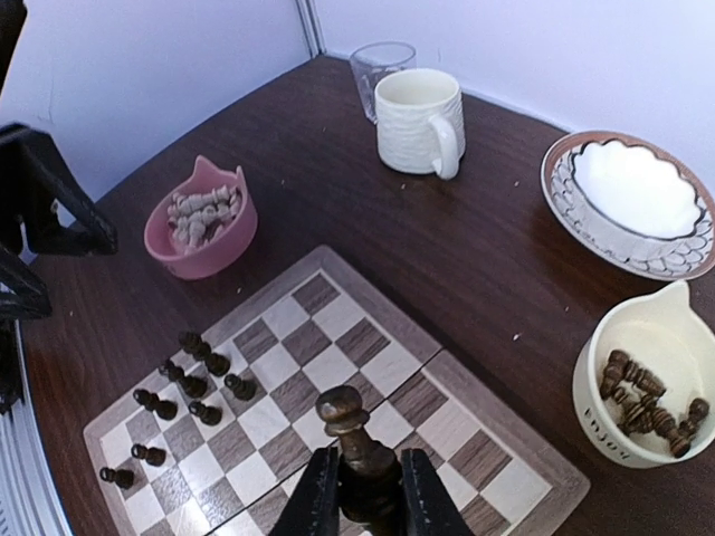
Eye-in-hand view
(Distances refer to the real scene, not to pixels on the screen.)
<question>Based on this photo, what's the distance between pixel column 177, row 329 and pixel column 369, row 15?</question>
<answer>approx. 57.6 cm</answer>
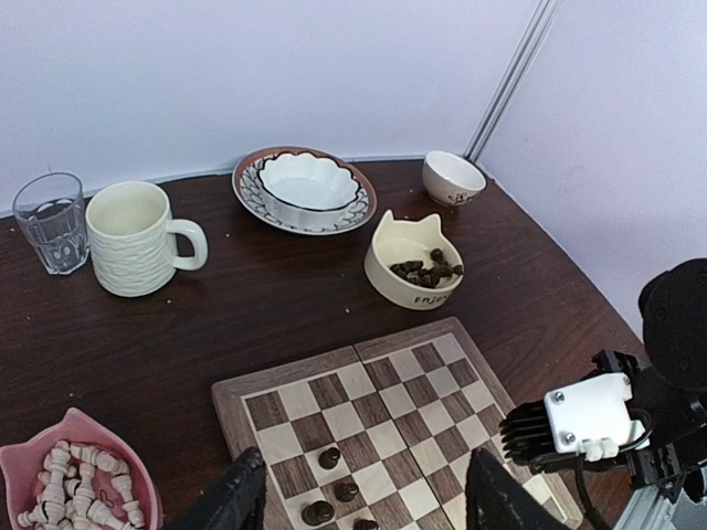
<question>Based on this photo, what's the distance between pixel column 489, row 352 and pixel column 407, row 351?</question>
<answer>approx. 13.3 cm</answer>
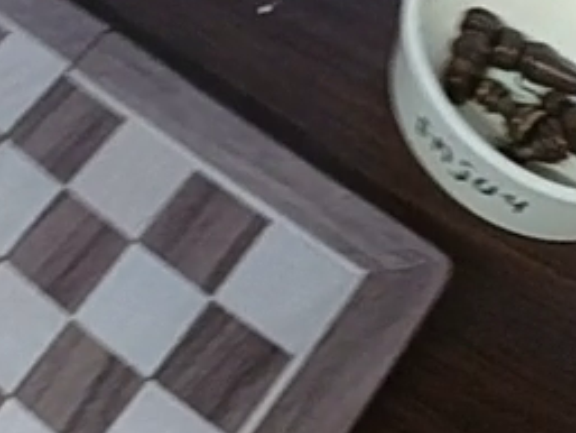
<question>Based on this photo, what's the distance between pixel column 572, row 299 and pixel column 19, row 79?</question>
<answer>approx. 20.8 cm</answer>
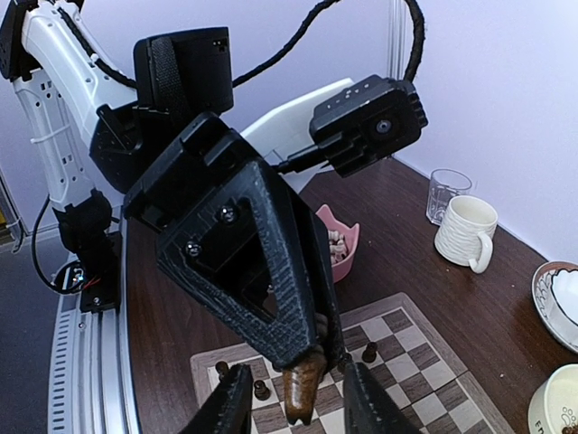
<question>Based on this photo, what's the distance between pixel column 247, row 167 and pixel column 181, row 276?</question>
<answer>approx. 5.2 cm</answer>
